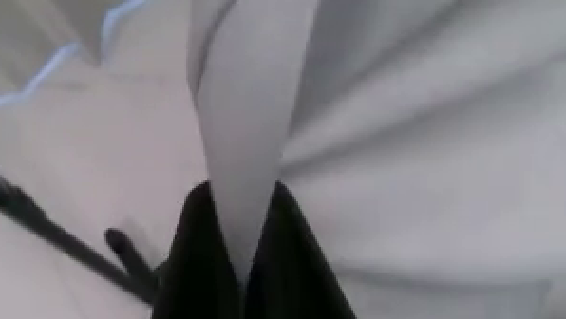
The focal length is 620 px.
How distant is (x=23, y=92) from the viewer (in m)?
1.35

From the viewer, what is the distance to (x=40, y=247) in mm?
1163

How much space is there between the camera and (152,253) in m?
1.13

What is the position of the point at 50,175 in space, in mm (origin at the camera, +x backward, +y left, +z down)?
(-1241, 485, 32)

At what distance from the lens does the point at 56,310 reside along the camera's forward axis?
1.10 meters

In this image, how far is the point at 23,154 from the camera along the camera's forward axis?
4.188ft

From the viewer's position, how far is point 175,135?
1241mm

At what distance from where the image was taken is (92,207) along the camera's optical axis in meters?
1.19

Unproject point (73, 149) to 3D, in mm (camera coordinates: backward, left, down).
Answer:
(-1261, 441, -24)

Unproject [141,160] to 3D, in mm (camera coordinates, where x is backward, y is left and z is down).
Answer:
(-1225, 285, 1)

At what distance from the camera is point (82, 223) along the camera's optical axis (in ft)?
3.87

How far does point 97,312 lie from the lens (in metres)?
1.09
